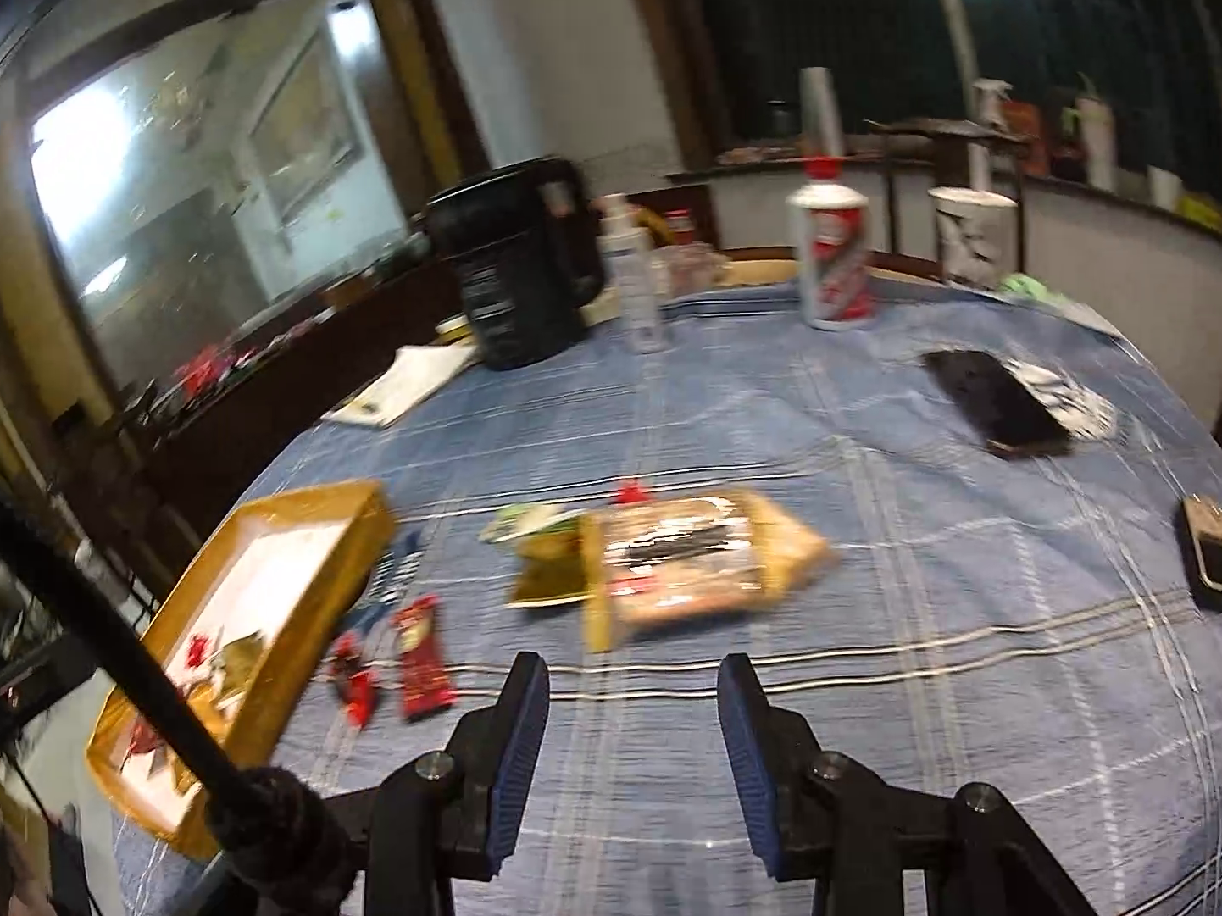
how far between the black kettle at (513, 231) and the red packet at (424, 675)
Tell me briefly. roughly 0.474 m
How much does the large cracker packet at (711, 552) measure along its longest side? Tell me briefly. Somewhere around 0.122 m.
